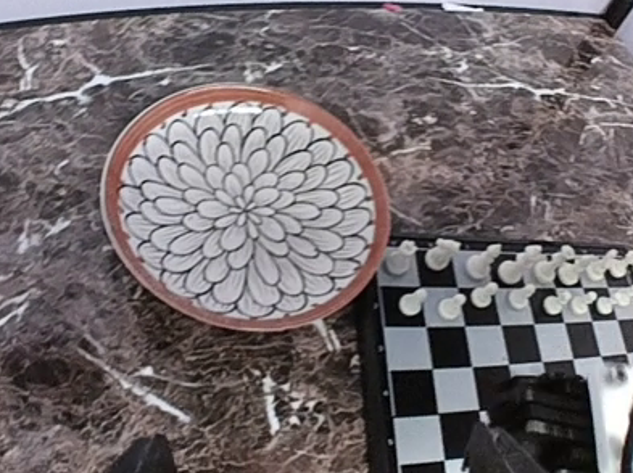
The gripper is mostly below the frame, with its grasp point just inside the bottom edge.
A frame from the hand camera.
Measure the sideways offset of the round patterned plate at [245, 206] from the jaws. Give it in cm. Count left as positive.
+5.0
Check whether the white chessmen at [398, 259] lies right of the TCP.
Yes.
How far must the end effector move forward until its tips are level with the round patterned plate, in cm?
29.9
How much does the wrist need to advance for the fingertips to be even with the white chessmen at [398, 259], in cm?
27.1
